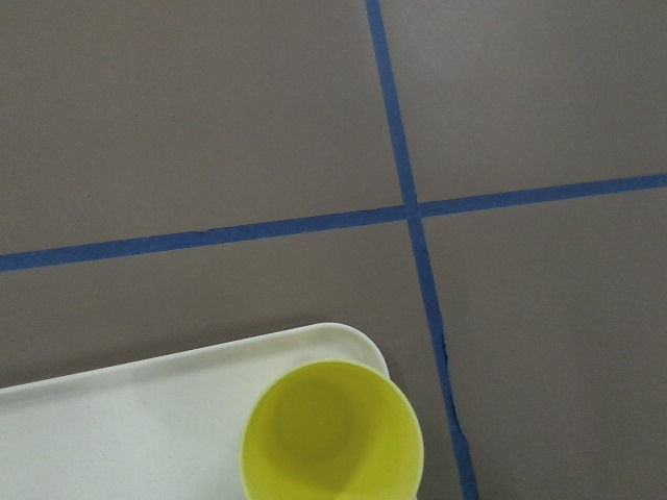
Q1. How far is point <421, 463> from where the picture was taken?
1: 29 centimeters
2: 21 centimeters
A1. 2

Q2. For the log: distance between point <21, 451> and point <53, 357>?
1: 1 centimeter
2: 5 centimeters
3: 2 centimeters
A2. 2

Q3. I'd like the distance from the camera to point <504, 68>.
1: 34 centimeters
2: 82 centimeters
3: 128 centimeters
4: 53 centimeters
A3. 1

Q4. Quick one: depth of point <638, 127>?
1: 35 centimeters
2: 62 centimeters
A4. 1

Q5. From point <186, 152>, how far is point <303, 450>?
1: 5 centimeters
2: 10 centimeters
3: 19 centimeters
4: 3 centimeters
A5. 3

Q6. distance point <504, 68> and point <421, 463>
1: 6 centimeters
2: 27 centimeters
3: 3 centimeters
4: 12 centimeters
A6. 2

Q7. What's the z-distance of point <186, 152> from the camera?
1: 30 centimeters
2: 17 centimeters
3: 10 centimeters
4: 6 centimeters
A7. 1

Q8. Say the depth of point <21, 451>.
1: 26 centimeters
2: 17 centimeters
A8. 1

